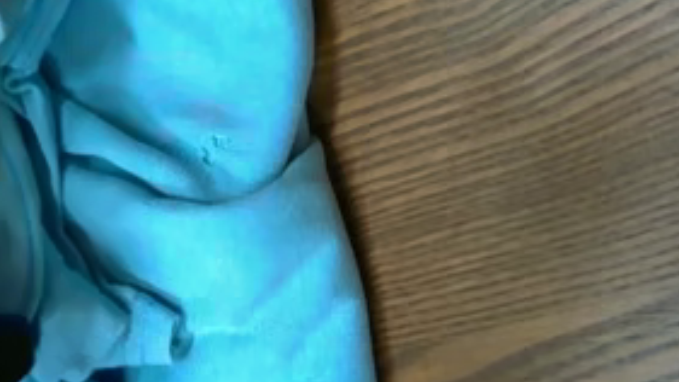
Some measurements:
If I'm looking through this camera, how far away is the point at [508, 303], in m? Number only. 0.22
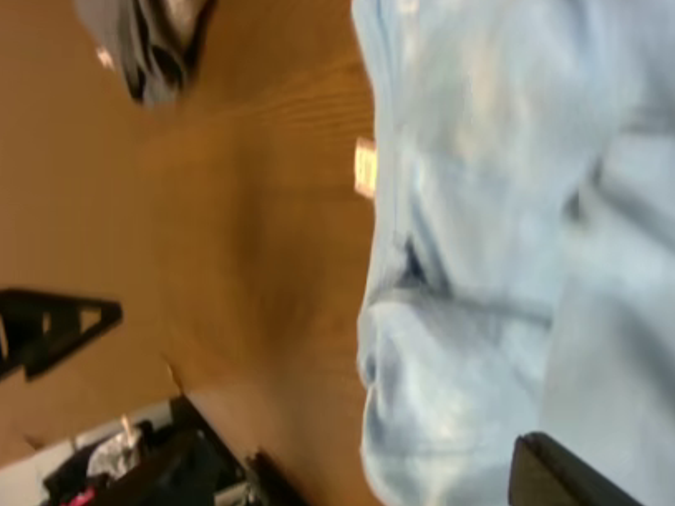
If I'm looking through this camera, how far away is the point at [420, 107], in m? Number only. 0.23
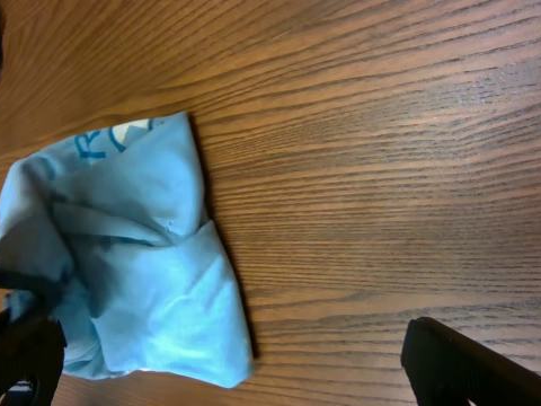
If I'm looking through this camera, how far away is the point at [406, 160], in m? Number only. 0.20
